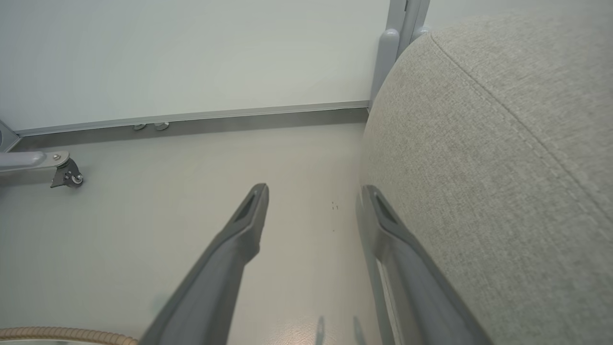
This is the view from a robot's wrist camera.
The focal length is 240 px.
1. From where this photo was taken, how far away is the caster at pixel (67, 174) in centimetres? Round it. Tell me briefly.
It's 50 centimeters away.
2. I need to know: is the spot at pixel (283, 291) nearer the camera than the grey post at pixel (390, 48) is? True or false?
true
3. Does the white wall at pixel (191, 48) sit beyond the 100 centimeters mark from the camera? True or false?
false
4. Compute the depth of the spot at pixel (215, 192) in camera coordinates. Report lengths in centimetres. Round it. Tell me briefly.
51 centimeters, roughly.
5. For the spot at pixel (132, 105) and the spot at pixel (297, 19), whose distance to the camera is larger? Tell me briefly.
the spot at pixel (132, 105)
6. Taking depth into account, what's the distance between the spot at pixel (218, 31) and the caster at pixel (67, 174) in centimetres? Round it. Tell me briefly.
Just about 46 centimeters.
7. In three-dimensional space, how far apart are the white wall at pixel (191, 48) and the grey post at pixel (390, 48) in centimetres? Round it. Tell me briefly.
I'd say 40 centimeters.
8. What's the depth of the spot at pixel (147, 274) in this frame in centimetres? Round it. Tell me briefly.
About 40 centimeters.
